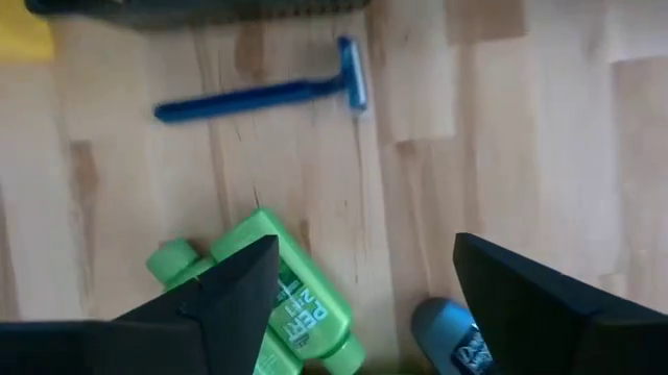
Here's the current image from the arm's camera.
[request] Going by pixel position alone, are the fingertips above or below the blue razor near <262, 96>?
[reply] Below.
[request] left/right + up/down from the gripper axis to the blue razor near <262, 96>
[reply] Left by 52 mm, then up by 38 mm.
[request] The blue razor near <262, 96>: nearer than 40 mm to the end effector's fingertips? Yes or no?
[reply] No.
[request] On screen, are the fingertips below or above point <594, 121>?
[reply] Below.
